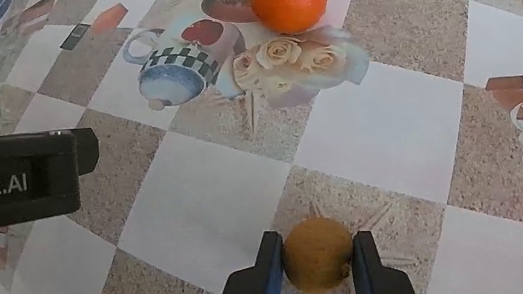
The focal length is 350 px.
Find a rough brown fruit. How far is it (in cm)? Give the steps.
Location: (319, 245)
Opposite edges: (317, 217), (317, 293)
Size in pixels = 293 - 217 = 76 px
Actual size ≈ 2.6 cm
Depth = focal length × actual size / size in pixels = 350 × 2.6 / 76 = 12.0 cm
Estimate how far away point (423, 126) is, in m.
0.148
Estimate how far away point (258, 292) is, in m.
0.087
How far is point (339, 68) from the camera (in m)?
0.164
